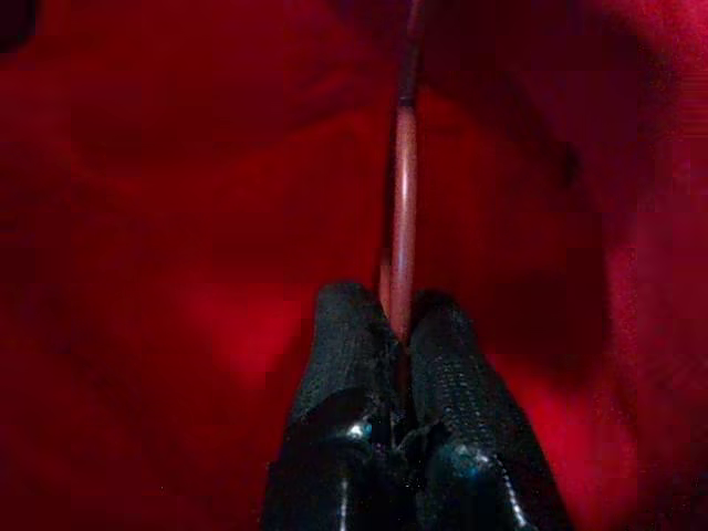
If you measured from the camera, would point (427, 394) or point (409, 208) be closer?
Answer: point (427, 394)
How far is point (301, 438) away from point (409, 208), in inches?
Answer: 2.0
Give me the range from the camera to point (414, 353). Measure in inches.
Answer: 3.0
